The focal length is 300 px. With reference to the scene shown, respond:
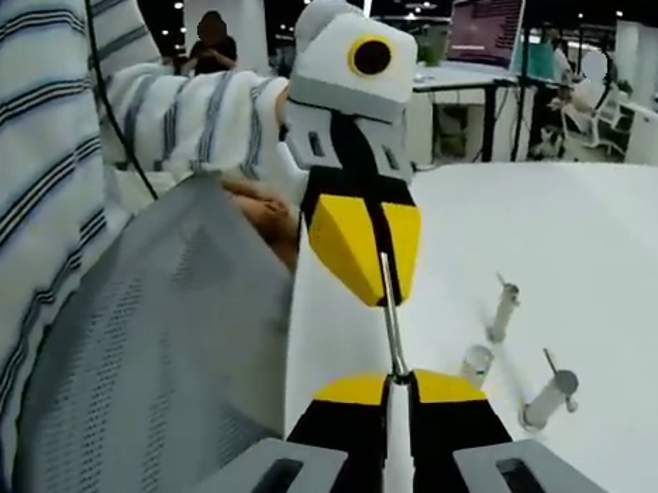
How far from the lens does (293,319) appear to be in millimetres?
299

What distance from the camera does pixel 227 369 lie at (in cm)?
23.7

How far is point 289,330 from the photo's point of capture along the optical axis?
289mm

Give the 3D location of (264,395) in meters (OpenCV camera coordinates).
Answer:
(-0.064, 0.133, 0.245)

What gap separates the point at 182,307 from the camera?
0.230 metres

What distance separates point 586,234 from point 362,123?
1.240ft

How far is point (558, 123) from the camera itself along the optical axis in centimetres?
168.8

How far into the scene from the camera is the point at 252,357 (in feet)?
0.858

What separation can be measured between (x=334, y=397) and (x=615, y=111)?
3.928 metres

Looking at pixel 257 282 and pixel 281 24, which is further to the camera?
pixel 281 24

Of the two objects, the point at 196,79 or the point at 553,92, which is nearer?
the point at 196,79

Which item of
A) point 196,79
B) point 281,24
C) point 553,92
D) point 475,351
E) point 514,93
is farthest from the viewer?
point 281,24

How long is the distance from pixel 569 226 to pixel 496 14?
22.12 inches

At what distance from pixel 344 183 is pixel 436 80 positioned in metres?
0.549

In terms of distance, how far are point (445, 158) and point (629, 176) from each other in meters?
2.059

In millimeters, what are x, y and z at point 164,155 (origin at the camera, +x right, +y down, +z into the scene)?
(-177, -90, 268)

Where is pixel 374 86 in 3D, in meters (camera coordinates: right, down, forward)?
(0.023, -0.096, 0.161)

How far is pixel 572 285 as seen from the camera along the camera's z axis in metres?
0.253

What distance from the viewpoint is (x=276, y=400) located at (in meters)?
0.247

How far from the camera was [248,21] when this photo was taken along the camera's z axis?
3.447m

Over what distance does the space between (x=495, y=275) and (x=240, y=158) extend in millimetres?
296

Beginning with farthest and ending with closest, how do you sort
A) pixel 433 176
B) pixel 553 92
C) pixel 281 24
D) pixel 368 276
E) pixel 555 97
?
1. pixel 281 24
2. pixel 553 92
3. pixel 555 97
4. pixel 433 176
5. pixel 368 276
